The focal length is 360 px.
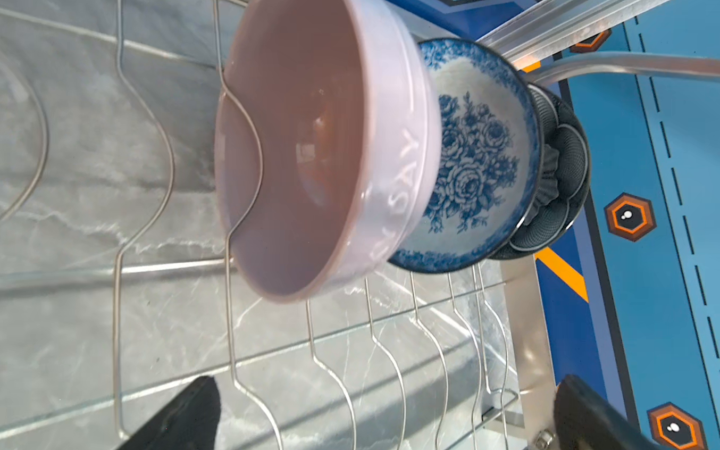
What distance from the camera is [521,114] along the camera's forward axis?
0.17 metres

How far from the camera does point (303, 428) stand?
0.716ft

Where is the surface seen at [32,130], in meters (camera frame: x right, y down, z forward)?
(-0.136, -0.038, 0.158)

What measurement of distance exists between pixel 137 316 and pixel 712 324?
1.480 ft

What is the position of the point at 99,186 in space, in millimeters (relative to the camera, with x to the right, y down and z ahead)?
(-116, -17, 170)

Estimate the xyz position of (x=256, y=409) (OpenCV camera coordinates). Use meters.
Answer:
(-0.054, 0.090, 0.204)

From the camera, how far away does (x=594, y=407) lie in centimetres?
8.0

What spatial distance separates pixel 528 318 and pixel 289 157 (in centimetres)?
22.4

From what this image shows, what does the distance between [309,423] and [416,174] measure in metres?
0.17

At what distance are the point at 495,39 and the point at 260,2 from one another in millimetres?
372

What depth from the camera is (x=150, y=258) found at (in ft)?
0.59

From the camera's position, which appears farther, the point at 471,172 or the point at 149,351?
the point at 471,172

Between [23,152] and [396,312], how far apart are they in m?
0.22

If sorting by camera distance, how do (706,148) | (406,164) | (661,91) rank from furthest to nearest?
(661,91) > (706,148) > (406,164)

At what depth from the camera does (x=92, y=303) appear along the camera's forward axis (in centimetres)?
16.5

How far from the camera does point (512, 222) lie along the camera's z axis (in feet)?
0.55

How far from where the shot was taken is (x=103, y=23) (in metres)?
0.18

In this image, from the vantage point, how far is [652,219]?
1.116 ft

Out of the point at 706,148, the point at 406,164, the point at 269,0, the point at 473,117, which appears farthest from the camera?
the point at 706,148

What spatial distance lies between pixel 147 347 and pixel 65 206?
6.7 centimetres

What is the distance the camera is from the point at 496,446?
13.03 inches

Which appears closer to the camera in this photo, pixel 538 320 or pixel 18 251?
pixel 18 251

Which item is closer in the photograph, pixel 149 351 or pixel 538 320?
pixel 149 351
